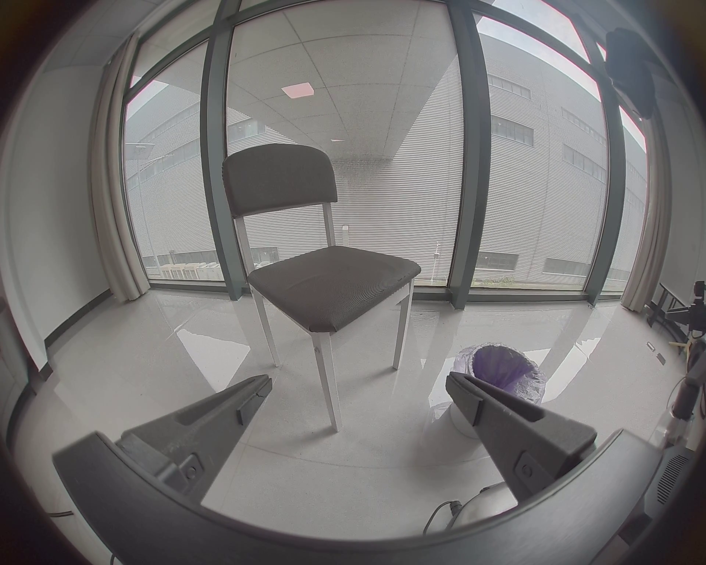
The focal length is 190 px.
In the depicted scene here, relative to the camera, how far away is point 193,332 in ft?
2.678

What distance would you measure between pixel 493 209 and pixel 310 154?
100.9 cm

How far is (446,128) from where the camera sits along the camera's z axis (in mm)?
750

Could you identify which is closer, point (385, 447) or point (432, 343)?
point (385, 447)

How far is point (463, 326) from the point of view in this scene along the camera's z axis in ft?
2.982

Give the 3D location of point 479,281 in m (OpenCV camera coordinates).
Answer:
(0.819, -0.010, 1.105)

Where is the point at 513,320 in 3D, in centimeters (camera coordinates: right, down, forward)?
(95.9, 22.6, 92.4)

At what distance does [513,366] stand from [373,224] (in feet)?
2.991

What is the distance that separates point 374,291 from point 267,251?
3.259 ft

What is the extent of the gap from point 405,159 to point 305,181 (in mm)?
607

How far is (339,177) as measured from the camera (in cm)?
93.8

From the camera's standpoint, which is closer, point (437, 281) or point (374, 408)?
point (374, 408)

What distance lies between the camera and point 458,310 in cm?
103.3

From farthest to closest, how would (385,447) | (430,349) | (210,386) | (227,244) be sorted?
(227,244) → (430,349) → (210,386) → (385,447)

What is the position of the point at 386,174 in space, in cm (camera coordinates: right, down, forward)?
(17.0, -56.3, 90.3)

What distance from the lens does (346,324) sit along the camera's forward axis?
1.061ft

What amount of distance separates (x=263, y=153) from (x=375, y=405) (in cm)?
85.6

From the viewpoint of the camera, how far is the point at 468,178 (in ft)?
2.613

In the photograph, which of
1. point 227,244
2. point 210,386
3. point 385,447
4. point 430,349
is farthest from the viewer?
point 227,244

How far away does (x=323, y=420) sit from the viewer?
518 millimetres

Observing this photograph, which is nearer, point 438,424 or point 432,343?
point 438,424

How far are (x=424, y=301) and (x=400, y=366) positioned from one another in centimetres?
52.8

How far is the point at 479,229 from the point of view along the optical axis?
0.820 meters
